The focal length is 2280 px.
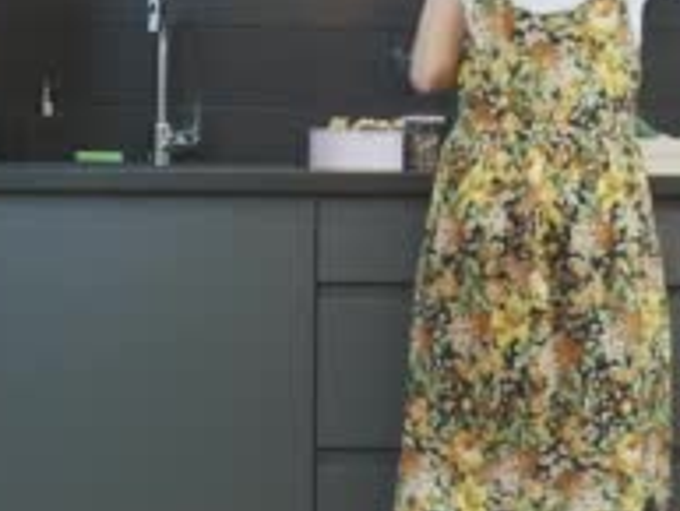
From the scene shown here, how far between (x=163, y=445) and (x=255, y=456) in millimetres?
150

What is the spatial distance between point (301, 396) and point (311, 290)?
174mm

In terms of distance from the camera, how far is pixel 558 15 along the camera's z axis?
137 inches

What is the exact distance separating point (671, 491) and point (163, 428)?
2.75ft

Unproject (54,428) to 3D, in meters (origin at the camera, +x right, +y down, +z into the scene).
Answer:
(-0.46, 0.28, 3.76)

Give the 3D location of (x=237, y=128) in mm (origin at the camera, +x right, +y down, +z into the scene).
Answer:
(-198, -246, 4436)

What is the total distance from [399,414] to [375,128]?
590 mm

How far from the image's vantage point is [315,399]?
377cm

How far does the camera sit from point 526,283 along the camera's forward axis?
11.3 feet

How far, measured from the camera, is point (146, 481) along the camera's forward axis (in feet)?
12.3

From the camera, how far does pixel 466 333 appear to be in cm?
349

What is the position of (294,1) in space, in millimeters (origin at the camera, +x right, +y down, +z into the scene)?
(-89, -494, 4435)

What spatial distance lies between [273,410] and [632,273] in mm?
668

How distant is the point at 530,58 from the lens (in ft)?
11.4

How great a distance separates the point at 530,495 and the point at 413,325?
0.32 metres

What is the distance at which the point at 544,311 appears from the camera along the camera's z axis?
3464 millimetres

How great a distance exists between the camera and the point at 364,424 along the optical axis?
3.77 meters

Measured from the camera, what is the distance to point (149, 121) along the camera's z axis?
14.5ft
